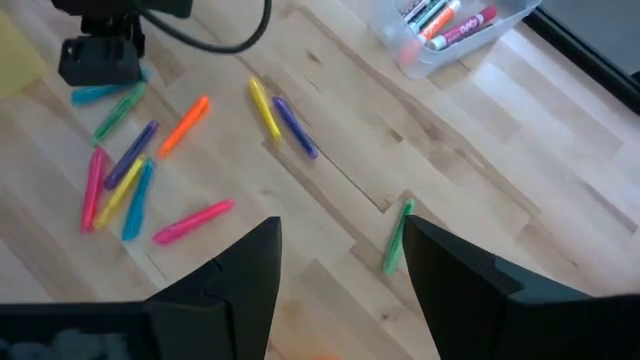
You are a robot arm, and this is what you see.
[request] If the photo were rotated 180 degrees, which side of the pink marker at (176, 230) would the green marker at (392, 256) be on, left or right?
[A] right [B] left
[reply] [B] left
[request] A point one quarter of the way from the green marker at (392, 256) toward the yellow-orange marker at (196, 113) lies on which side of the green marker at (392, 256), left or right?
[A] right [B] left
[reply] [B] left
[request] If this photo were flipped left-to-right, on which side would the pink marker at (176, 230) appear, right or left?
[A] left [B] right
[reply] [B] right
[request] Is nudging the yellow marker at (123, 188) to the left in the camera frame the way to close the gap between it and the gripper?
[A] yes [B] no
[reply] [B] no
[request] Rotating the image by a full turn, which half holds the yellow-orange marker at (196, 113), left or right?
[A] left [B] right
[reply] [A] left
